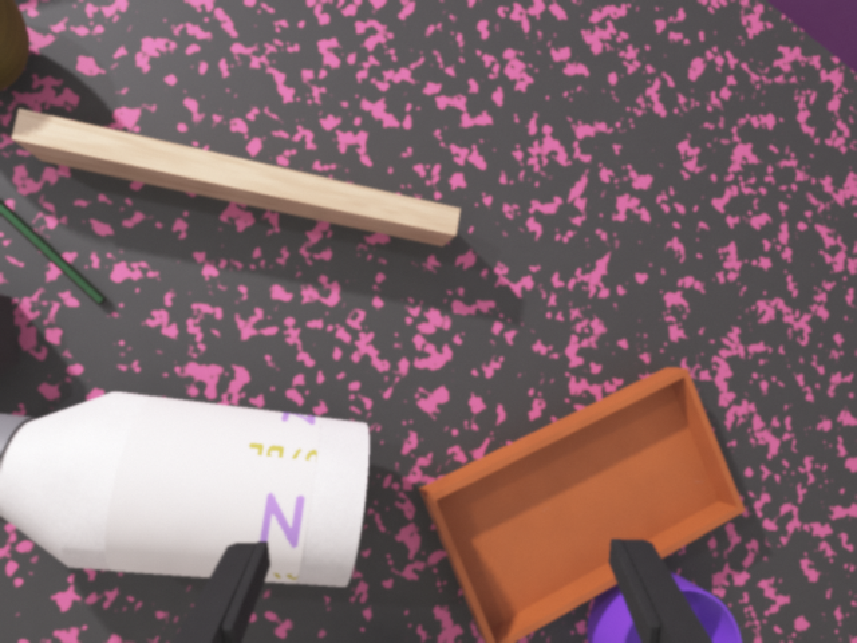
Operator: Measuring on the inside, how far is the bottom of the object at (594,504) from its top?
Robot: Roughly 1cm
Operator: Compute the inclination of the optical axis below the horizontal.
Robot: Roughly 78 deg
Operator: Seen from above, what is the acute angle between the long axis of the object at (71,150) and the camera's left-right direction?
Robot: Roughly 10 deg
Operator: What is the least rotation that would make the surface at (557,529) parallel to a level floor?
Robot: Roughly 0 deg
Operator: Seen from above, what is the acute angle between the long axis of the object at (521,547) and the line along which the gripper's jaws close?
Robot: Roughly 22 deg
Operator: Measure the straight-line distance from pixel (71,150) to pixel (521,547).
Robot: Roughly 21cm
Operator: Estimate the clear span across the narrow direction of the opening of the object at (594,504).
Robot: Roughly 6cm
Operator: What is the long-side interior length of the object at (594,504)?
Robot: Roughly 11cm
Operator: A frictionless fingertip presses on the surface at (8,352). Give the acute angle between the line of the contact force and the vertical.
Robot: Roughly 90 deg
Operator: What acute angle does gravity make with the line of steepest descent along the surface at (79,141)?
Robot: Roughly 90 deg
